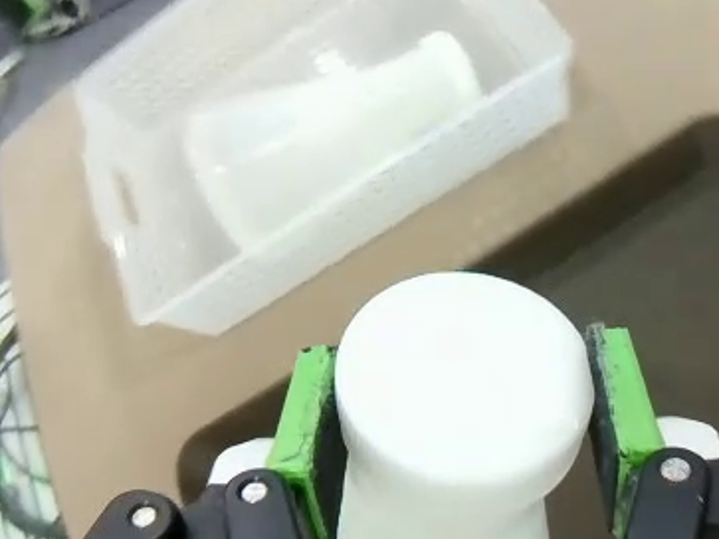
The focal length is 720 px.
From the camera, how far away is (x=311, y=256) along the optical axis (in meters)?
0.421

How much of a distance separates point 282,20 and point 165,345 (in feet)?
0.807

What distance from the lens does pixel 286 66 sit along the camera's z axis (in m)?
0.516

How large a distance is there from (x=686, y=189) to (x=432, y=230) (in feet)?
0.493

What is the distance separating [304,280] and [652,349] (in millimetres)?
212

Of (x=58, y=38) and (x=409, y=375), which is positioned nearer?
(x=409, y=375)

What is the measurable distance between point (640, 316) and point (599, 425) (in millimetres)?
254

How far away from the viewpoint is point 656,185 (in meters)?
0.369

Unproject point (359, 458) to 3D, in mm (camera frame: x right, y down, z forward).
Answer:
(-1, 37, 137)

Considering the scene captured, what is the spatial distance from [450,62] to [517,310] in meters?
0.279

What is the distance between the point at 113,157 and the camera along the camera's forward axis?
0.475 m

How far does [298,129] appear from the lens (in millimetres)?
390

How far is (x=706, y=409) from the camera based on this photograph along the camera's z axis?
33.1 cm

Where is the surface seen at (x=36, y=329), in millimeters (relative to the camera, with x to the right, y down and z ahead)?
(-258, 51, 535)

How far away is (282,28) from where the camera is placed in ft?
1.676

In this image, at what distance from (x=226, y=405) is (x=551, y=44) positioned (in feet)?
0.951

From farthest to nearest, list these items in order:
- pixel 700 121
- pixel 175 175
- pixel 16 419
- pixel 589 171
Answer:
1. pixel 16 419
2. pixel 175 175
3. pixel 589 171
4. pixel 700 121

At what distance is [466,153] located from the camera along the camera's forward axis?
39.3cm

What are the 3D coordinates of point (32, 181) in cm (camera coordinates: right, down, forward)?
(-29.4, -7.3, 59.5)

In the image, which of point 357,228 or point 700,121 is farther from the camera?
point 357,228

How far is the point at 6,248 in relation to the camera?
582mm

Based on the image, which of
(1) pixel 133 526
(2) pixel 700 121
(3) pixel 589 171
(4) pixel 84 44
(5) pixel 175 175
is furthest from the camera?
(4) pixel 84 44

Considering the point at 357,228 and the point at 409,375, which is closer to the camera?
the point at 409,375
